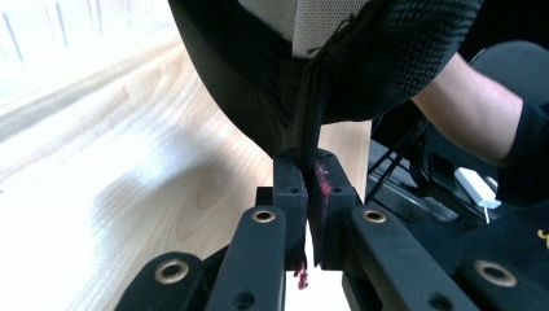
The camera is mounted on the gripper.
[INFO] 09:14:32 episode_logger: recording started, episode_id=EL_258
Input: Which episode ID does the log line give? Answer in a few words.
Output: EL_258
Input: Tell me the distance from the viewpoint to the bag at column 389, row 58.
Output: Around 7.5 cm
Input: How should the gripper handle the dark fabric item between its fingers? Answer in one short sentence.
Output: Keep a firm hold on the fabric and move it slowly so it doesn't slip or snag.
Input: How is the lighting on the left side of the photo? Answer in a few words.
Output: Very bright and washed out
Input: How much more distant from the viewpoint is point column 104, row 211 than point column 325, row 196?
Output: Around 11.0 cm
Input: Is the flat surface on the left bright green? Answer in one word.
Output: No
